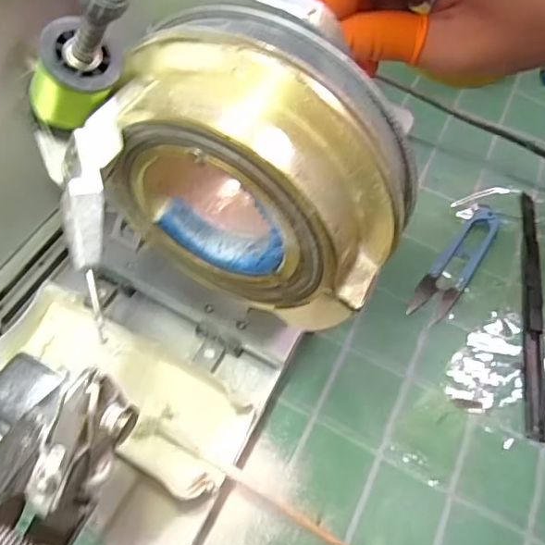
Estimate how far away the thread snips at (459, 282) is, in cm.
36.1
